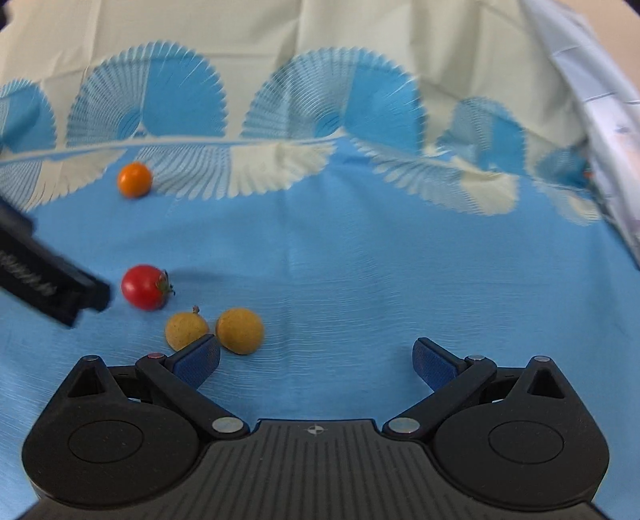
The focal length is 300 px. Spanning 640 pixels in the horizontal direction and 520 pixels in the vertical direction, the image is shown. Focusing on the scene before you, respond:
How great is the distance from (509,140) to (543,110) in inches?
5.18

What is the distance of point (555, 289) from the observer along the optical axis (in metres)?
0.230

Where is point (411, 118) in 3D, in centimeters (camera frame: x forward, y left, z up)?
(37.9, -13.5, 21.6)

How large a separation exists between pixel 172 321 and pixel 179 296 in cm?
3.3

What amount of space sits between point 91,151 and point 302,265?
0.385m

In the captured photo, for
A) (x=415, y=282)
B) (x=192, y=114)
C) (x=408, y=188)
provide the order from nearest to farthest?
(x=415, y=282) < (x=408, y=188) < (x=192, y=114)

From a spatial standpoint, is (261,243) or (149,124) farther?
(149,124)

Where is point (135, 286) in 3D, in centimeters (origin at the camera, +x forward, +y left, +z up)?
(16.2, 11.3, -1.1)

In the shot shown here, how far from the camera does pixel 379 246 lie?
23.7cm

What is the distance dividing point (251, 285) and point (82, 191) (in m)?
0.269

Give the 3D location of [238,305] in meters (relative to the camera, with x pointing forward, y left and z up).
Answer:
(0.182, 0.049, -0.023)

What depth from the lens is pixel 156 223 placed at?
23.5 cm

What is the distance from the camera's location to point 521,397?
2.31 inches

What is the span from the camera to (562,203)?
1.262 feet

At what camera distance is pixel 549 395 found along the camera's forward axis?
6.5 cm

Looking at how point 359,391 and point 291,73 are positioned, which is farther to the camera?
point 291,73

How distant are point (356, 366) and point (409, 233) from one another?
144 millimetres

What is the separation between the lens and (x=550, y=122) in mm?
436

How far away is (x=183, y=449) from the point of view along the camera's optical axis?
0.047 metres

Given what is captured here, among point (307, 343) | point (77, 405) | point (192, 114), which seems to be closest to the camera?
point (77, 405)

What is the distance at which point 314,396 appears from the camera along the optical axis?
141 millimetres

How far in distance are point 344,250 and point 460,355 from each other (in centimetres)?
11.6

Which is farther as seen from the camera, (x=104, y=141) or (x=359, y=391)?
(x=104, y=141)
